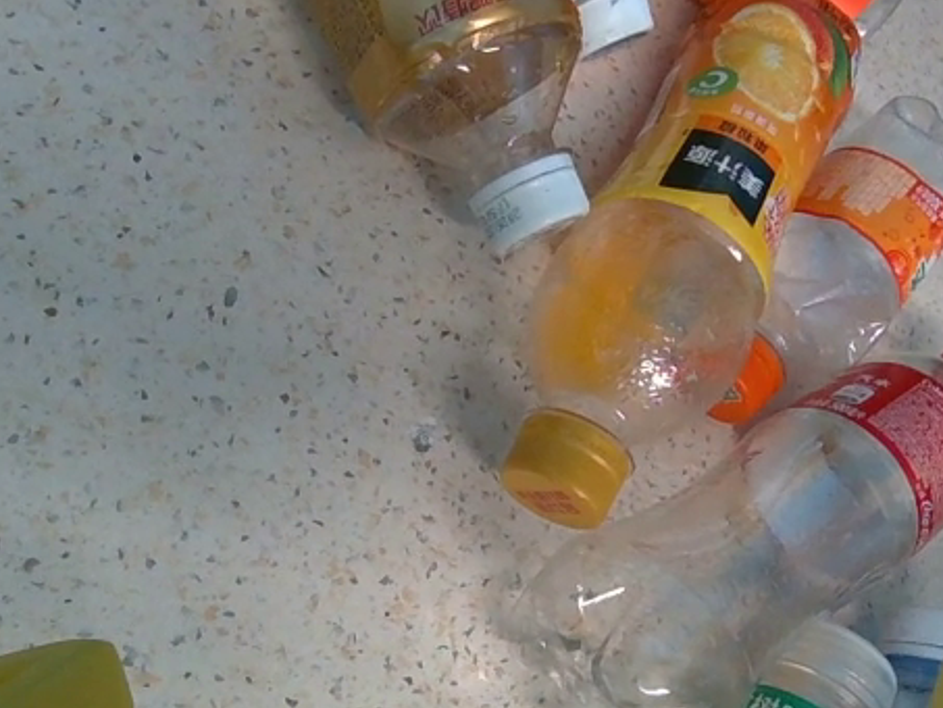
If you rotated this photo by 180 degrees, would the amber tea bottle at column 444, row 38 be the lower of the two, compared with the orange juice bottle at column 671, row 288? yes
Which side of the photo, top or bottom, should a crop start from so that the amber tea bottle at column 444, row 38 disappears before the orange juice bottle at column 671, row 288? top
In the image, which direction should the orange juice bottle at column 671, row 288 be nudged to increase its distance from the amber tea bottle at column 444, row 38, right or left? right
Which is horizontally closer to the left edge of the image, the amber tea bottle at column 444, row 38 or the empty red-labelled bottle at column 787, row 517? the amber tea bottle
